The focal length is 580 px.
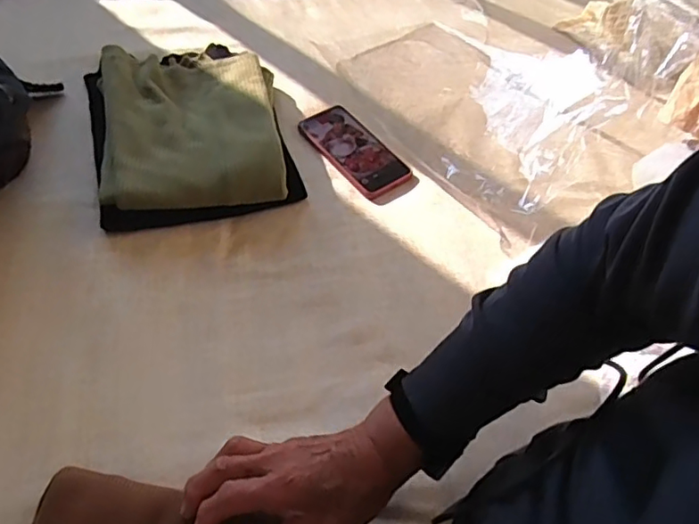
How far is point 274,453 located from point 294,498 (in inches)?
1.67

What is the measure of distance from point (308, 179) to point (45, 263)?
0.33 metres

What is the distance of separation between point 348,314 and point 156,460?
9.63 inches

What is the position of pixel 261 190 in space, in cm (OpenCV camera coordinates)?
(-10.5, -8.5, 68.3)

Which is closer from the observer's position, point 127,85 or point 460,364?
point 460,364

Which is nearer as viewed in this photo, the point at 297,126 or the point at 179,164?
the point at 179,164

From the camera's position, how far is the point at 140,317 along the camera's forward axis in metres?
0.59

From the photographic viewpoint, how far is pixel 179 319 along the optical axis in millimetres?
601

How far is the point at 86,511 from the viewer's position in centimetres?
43.0

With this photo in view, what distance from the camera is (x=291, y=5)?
991mm

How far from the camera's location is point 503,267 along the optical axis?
2.203 ft

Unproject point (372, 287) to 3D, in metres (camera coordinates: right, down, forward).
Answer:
(0.025, 0.028, 0.647)

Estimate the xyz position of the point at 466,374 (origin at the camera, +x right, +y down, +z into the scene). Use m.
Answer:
(0.085, 0.082, 0.429)

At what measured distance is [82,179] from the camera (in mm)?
692

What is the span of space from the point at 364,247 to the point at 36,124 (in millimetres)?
461

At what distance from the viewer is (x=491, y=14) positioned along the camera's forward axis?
101.8 cm

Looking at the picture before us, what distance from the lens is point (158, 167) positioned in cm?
66.0

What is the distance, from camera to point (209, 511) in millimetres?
413

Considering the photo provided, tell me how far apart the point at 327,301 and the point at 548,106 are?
39.1 cm

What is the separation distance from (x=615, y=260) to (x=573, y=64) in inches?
20.07

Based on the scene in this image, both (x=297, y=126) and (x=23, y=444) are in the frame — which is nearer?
(x=23, y=444)

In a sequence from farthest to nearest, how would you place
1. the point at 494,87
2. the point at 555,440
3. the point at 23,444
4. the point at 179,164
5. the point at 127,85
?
the point at 494,87 > the point at 127,85 > the point at 179,164 > the point at 23,444 > the point at 555,440

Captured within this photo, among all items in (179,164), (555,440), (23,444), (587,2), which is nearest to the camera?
(555,440)
